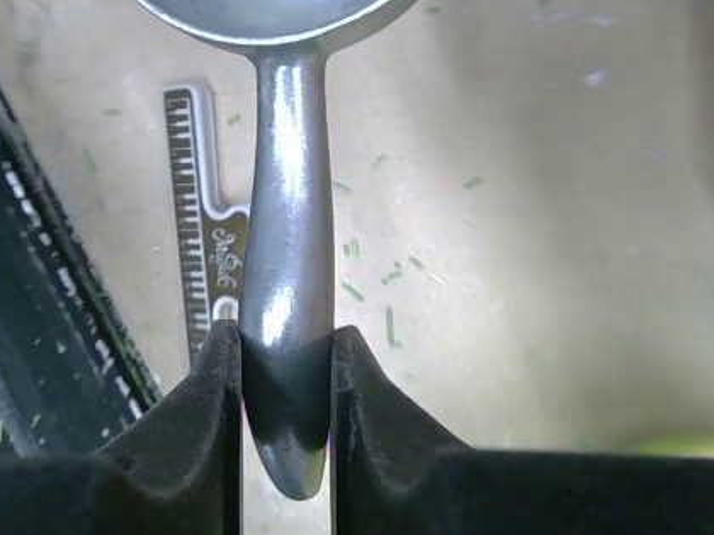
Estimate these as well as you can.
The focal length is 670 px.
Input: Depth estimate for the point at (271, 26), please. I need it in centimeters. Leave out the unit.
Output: 14.4
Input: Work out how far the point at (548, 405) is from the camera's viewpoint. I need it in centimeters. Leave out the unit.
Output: 30.0
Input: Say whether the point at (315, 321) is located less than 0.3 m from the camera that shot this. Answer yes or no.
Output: Yes.
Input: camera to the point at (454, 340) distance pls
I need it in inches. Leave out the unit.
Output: 11.7
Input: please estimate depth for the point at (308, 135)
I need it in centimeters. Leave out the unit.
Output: 14.0
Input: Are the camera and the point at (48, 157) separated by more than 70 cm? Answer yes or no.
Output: No.
